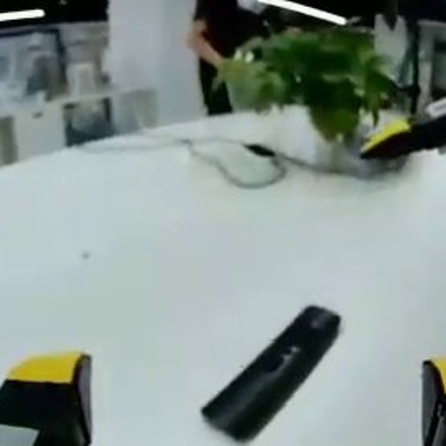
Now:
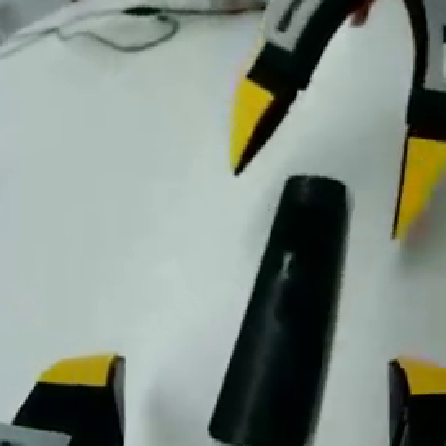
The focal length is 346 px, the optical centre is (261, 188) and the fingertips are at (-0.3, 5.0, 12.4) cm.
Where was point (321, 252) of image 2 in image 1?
[311, 351]
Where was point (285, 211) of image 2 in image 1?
[300, 321]
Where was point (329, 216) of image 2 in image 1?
[325, 334]
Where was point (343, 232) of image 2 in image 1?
[330, 344]
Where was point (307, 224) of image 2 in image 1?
[309, 331]
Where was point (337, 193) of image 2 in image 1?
[334, 324]
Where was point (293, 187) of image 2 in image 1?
[310, 313]
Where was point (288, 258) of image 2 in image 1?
[294, 350]
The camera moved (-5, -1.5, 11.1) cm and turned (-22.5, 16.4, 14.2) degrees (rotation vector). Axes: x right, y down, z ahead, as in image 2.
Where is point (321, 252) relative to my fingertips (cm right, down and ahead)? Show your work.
In image 1: (311, 351)
Lens distortion: too large to triangulate
Depth ≈ 17.3 cm
Right of the camera = (x − centre x) × depth / focal length = (321 − 261) × 17.3 / 346 = 3.0 cm
Down from the camera = (y − centre y) × depth / focal length = (252 − 188) × 17.3 / 346 = 3.2 cm
From the fingertips = (right, down, depth) − fingertips = (3.0, 3.2, 17.3) − (-0.3, 5.0, 12.4) = (3.3, -1.8, 4.9) cm
If I closed now, would that point be between the fingertips? no
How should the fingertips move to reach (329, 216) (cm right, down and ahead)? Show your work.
In image 1: (325, 334)
Lens distortion: too large to triangulate
Depth ≈ 19.0 cm
Right of the camera = (x − centre x) × depth / focal length = (329 − 261) × 19.0 / 346 = 3.7 cm
Down from the camera = (y − centre y) × depth / focal length = (216 − 188) × 19.0 / 346 = 1.5 cm
From the fingertips = (right, down, depth) − fingertips = (3.7, 1.5, 19.0) − (-0.3, 5.0, 12.4) = (4.0, -3.5, 6.6) cm
If I closed now, would that point be between the fingertips? no
